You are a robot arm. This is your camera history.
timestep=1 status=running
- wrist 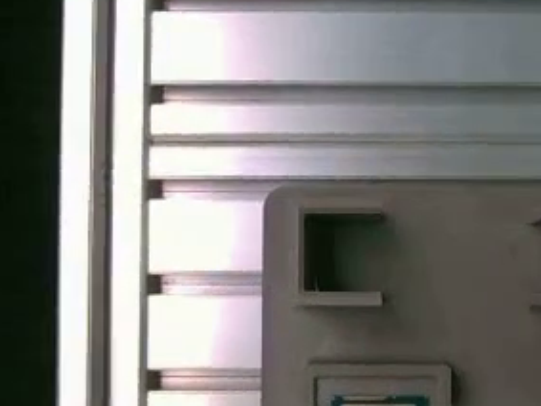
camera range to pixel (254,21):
1 foot.
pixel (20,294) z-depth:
4 feet.
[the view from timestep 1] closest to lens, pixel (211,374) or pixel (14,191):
Pixel (211,374).
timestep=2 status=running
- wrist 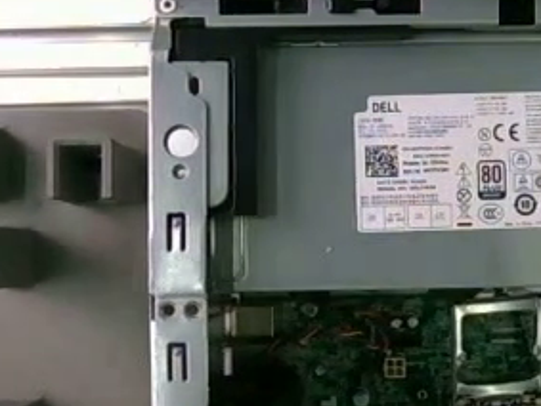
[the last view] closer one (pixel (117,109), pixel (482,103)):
Pixel (482,103).
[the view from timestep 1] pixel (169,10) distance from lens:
1 foot.
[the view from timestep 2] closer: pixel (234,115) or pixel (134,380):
Pixel (234,115).
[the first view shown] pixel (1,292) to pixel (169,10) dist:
3 feet.
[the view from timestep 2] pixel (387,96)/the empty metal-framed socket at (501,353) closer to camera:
Pixel (387,96).
